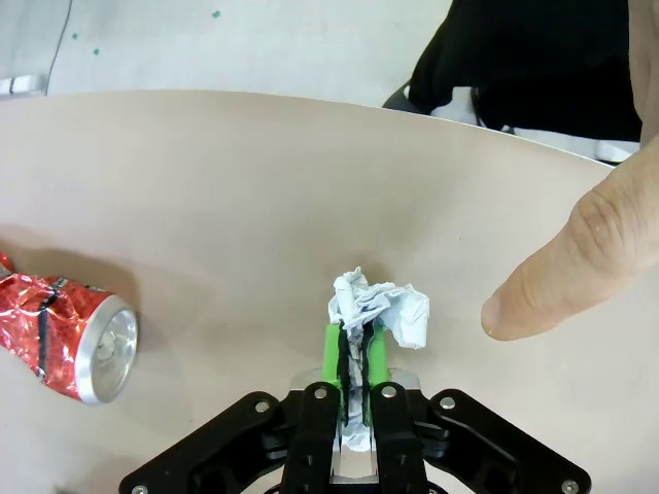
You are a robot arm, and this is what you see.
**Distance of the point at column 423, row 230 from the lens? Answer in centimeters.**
The z-distance from the camera to the point at column 423, row 230 is 15.6 cm.

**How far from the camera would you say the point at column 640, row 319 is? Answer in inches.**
In camera coordinates, the point at column 640, row 319 has a depth of 6.6 in.

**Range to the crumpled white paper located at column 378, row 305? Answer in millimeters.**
Relative to the camera, the crumpled white paper located at column 378, row 305 sits at a depth of 136 mm.

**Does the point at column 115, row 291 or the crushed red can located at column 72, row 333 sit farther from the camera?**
Between the point at column 115, row 291 and the crushed red can located at column 72, row 333, the greater distance from the camera belongs to the point at column 115, row 291.

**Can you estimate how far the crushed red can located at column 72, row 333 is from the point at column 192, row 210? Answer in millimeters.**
In the real scene, the point at column 192, row 210 and the crushed red can located at column 72, row 333 are separated by 73 mm, point to point.

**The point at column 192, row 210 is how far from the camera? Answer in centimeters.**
The camera sees the point at column 192, row 210 at a depth of 15.3 cm.

